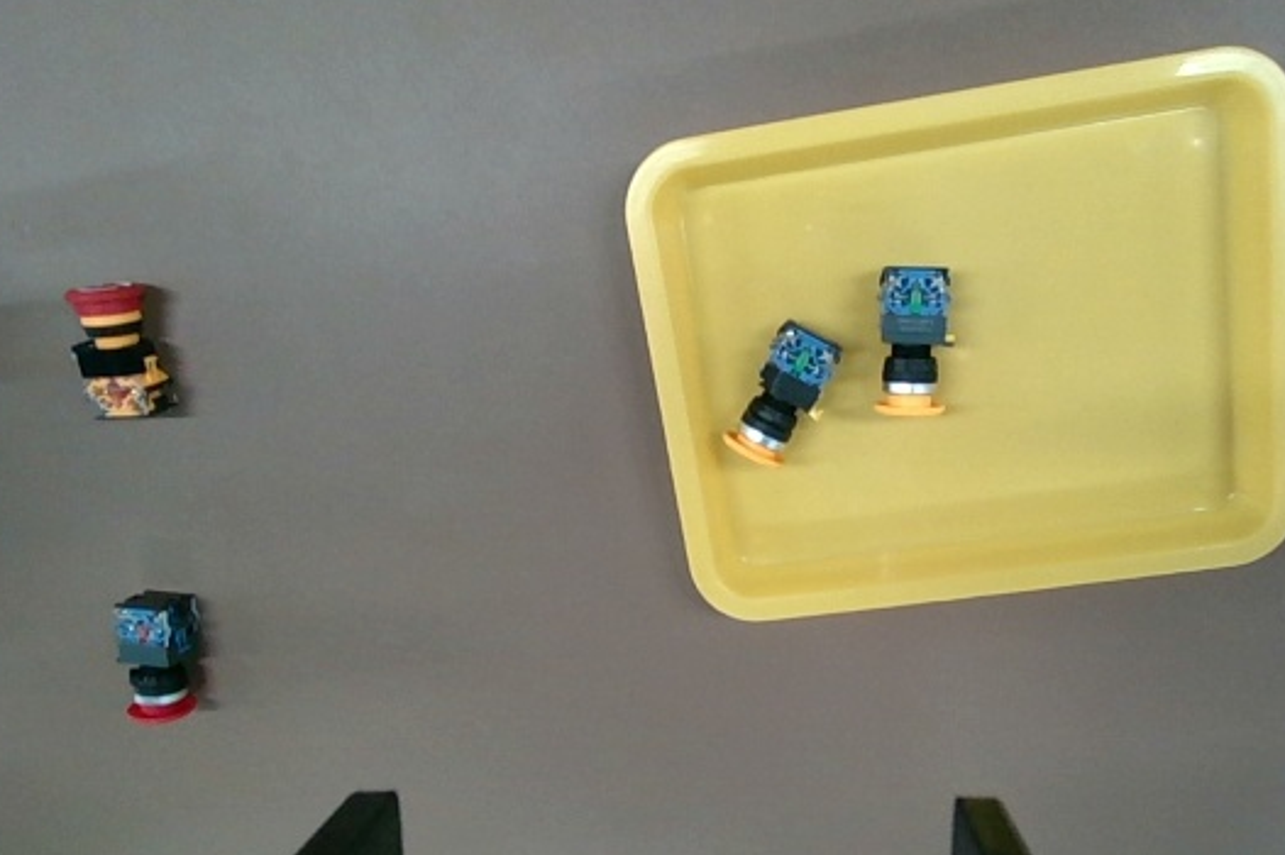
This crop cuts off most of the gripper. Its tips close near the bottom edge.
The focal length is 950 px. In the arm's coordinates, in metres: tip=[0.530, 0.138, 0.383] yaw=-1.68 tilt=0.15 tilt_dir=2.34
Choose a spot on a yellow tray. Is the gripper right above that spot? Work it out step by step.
Yellow tray: at (1139, 257)
Where the gripper would land: (789, 434)
Offset right in the picture ≈ 0.186 m
Offset up in the picture ≈ 0.091 m
Picture right, in the arm's axes = (cos(yaw), sin(yaw)) = (cos(-1.68), sin(-1.68)) = (-0.109, -0.994)
Picture up, in the arm's axes = (-sin(yaw), cos(yaw)) = (0.994, -0.109)
Move = offset right * picture right + offset up * picture up = 0.186 * (-0.109, -0.994) + 0.091 * (0.994, -0.109) = (0.070, -0.195) m
Goal = tip + move = (0.530, 0.138) + (0.070, -0.195) = (0.600, -0.057) m
Length of the move = sqrt(0.070^2 + (-0.195)^2) = 0.207 m
Lined up (within 0.02 m)? 0.207 >= 0.02, so no
